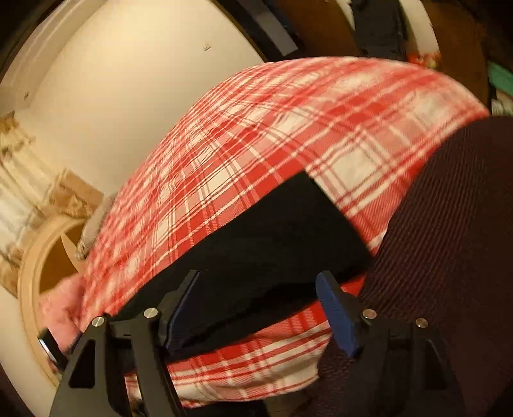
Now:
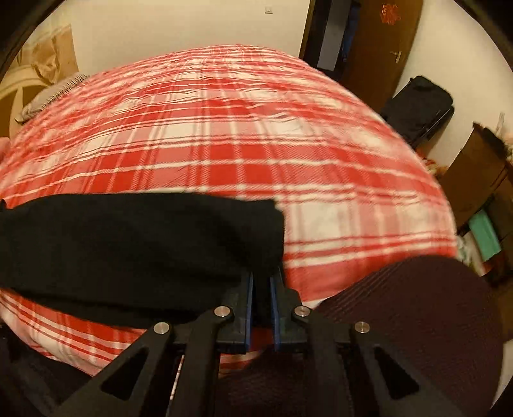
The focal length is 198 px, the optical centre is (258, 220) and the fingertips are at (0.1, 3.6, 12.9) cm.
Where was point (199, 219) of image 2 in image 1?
[263, 221]
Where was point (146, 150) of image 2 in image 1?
[204, 208]
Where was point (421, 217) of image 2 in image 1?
[432, 106]
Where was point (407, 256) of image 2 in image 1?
[440, 145]
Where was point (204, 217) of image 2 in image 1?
[265, 219]
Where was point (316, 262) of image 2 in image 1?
[369, 200]
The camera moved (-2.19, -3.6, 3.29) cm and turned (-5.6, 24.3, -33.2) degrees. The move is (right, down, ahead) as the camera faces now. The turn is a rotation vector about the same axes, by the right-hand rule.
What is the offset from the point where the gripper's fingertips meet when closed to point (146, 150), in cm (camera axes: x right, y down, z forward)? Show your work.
Match in image 1: (204, 208)
Lens distortion: too large to triangulate
Depth by eye ≈ 22.4 cm
Right of the camera ≈ -15.1 cm
Down from the camera ≈ -9.5 cm
Offset = (right, down, depth) - fingertips = (-15.1, -9.5, 22.4) - (0.1, 3.6, 12.9) = (-15.2, -13.1, 9.5) cm
Is that point where the fingertips would close? no
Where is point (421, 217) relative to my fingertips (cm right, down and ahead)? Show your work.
Match in image 1: (432, 106)
Lens distortion: too large to triangulate
Depth by eye ≈ 21.5 cm
Right of the camera ≈ 23.8 cm
Down from the camera ≈ -0.5 cm
Offset = (right, down, depth) - fingertips = (23.8, -0.5, 21.5) - (0.1, 3.6, 12.9) = (23.7, -4.1, 8.6) cm
Is that point where the fingertips would close? no
